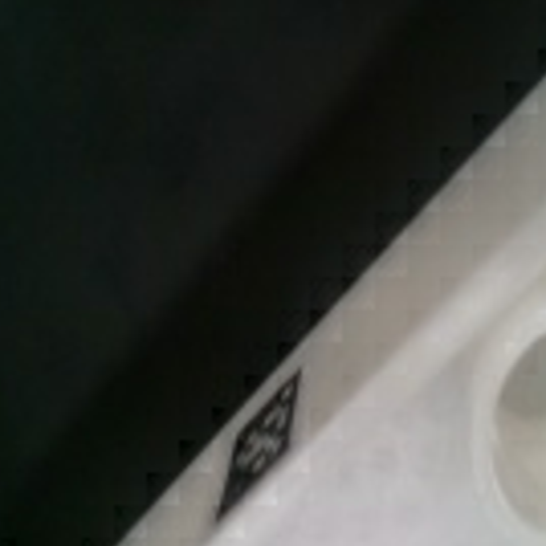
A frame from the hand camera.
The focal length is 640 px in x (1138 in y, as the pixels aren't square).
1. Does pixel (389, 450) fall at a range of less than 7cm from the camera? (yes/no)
No.
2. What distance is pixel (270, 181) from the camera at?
~14.4cm.
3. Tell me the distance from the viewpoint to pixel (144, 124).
~14.6cm.
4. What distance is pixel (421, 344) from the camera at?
~11.1cm.
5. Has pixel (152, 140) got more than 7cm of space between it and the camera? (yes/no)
Yes.
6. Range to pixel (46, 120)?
~15.0cm.
